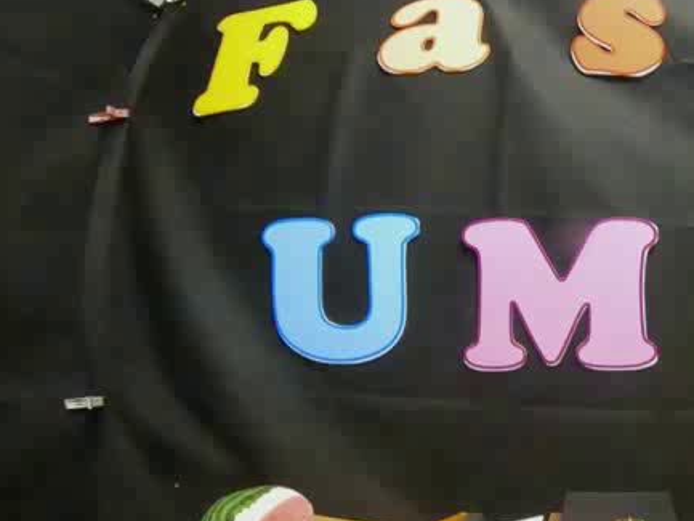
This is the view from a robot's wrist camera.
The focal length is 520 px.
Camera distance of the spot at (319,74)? 113.7cm or so.
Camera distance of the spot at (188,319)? 118.0cm or so.
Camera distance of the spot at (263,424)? 107.9cm or so.
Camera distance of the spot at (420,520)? 92.8cm or so.
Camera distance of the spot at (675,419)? 76.4cm or so.
